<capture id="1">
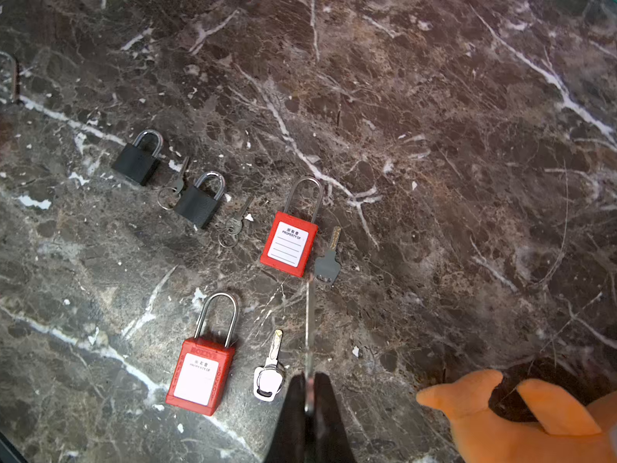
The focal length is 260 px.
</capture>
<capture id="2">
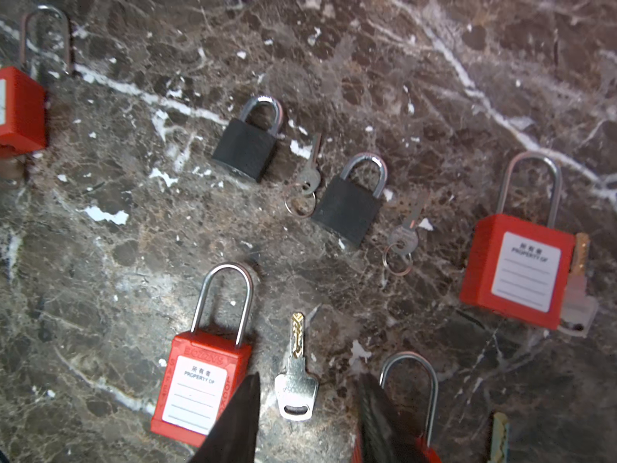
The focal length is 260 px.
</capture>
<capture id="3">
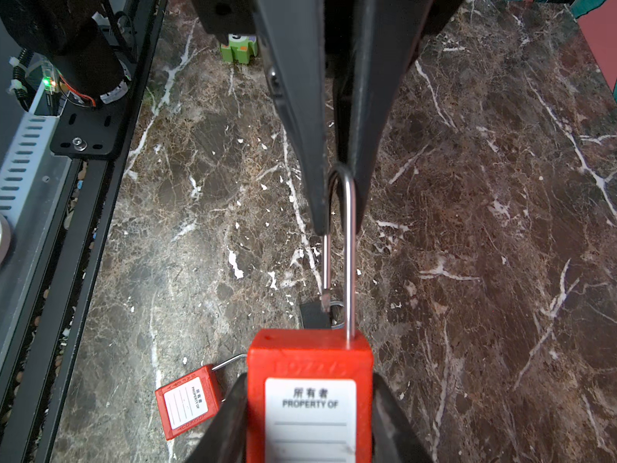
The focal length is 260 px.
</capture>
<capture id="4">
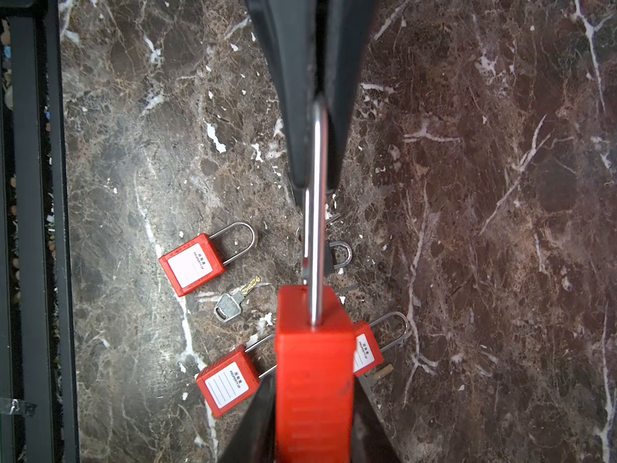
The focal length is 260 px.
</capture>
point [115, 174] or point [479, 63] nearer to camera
point [115, 174]
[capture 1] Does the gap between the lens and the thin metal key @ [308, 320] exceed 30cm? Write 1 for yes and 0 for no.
0
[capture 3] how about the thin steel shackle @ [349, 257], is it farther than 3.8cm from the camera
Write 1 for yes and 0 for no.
1
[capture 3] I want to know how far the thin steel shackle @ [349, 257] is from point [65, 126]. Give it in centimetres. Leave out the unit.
38.9
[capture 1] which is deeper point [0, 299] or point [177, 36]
point [177, 36]
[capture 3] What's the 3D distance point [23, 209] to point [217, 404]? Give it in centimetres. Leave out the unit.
28.5
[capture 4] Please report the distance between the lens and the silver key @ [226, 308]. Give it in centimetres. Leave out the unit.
25.5
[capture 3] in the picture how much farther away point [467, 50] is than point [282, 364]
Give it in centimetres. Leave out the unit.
35.2
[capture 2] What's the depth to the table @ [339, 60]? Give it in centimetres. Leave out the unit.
17.6
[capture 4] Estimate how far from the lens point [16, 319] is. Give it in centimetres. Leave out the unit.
23.1
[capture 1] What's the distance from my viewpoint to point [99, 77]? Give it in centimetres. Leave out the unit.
27.3
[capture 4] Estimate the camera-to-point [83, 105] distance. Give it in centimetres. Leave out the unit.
25.1
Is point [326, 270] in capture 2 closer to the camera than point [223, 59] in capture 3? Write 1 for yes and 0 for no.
1
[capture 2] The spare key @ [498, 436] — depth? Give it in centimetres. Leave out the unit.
13.5
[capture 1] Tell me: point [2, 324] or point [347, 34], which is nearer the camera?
point [2, 324]
